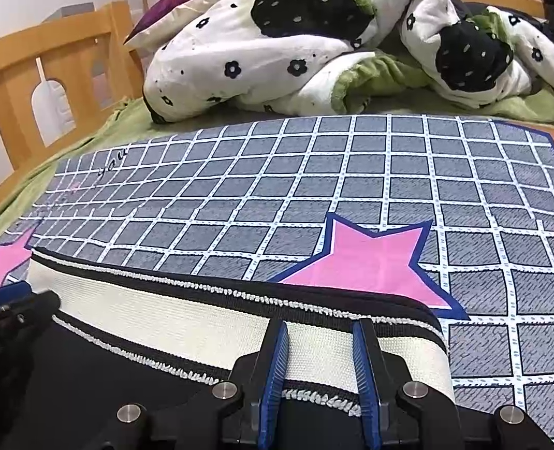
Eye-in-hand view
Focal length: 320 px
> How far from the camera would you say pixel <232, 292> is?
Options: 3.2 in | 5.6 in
5.6 in
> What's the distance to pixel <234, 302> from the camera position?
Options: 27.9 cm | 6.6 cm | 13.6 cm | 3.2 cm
13.6 cm
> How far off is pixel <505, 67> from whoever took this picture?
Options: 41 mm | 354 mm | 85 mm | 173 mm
354 mm
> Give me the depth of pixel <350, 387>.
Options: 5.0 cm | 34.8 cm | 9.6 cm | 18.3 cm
9.6 cm
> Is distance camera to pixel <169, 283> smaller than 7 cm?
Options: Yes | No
No
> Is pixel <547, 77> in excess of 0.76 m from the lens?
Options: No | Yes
No
